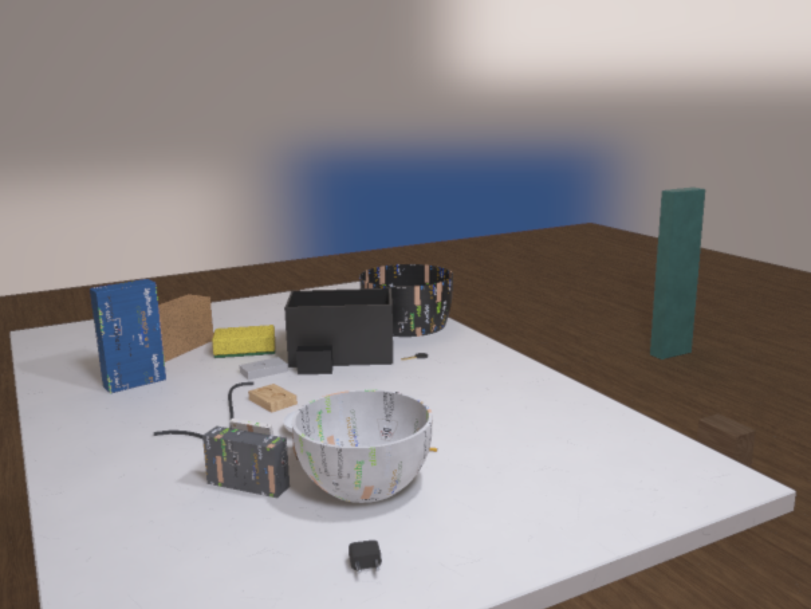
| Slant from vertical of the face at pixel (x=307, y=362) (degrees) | 0 |
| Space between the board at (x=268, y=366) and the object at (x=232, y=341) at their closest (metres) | 0.06 |
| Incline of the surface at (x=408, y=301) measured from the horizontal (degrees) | 87 |
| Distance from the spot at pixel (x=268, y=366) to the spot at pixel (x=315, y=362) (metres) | 0.08 |
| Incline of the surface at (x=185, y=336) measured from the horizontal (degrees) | 90 |
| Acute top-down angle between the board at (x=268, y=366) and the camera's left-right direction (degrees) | 31 |
